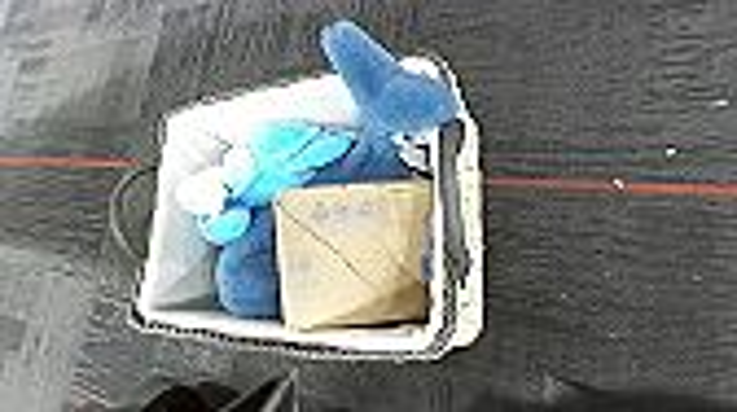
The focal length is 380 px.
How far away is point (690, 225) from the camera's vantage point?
1.297 feet

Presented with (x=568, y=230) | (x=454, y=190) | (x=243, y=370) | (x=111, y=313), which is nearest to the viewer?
(x=454, y=190)

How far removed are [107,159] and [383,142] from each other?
732 millimetres

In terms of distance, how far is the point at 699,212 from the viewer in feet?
1.296

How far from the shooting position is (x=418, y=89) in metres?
0.336

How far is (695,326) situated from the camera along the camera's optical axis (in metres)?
0.377

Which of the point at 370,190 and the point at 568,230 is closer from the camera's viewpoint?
the point at 370,190

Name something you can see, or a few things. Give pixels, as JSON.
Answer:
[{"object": "basket", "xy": [467, 230]}]

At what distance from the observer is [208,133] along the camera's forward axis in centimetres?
55.4

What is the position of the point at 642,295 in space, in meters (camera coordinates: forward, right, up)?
(0.400, 0.300, -0.091)

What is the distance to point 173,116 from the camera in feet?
1.695

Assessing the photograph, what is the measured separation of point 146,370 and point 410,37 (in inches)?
28.15

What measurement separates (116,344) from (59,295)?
0.223m

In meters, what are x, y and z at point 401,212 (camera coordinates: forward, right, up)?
(0.374, 0.043, -0.003)

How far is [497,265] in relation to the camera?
0.467m

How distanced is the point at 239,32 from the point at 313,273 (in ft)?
1.980

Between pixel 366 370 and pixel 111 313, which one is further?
pixel 111 313

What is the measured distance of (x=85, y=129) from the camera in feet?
3.002
